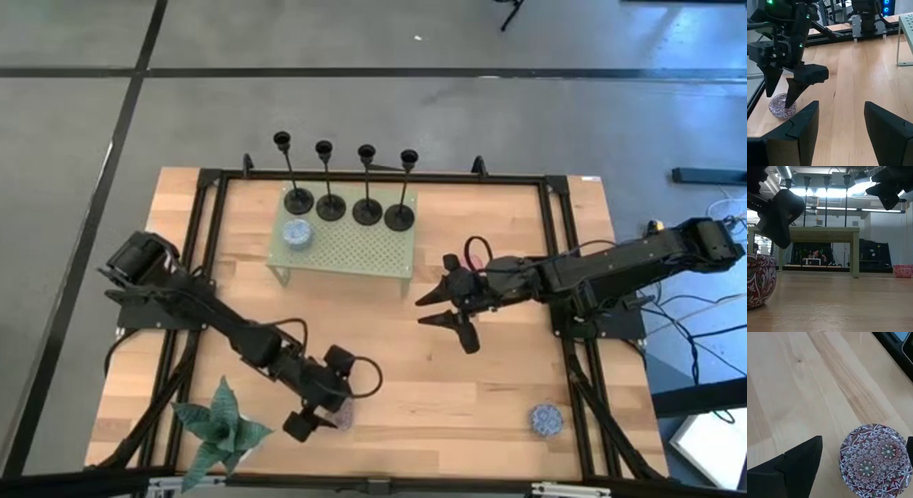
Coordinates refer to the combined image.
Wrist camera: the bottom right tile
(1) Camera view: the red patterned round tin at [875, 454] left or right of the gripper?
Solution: Right
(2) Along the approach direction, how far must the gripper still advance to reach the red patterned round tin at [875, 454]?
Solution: 8 millimeters
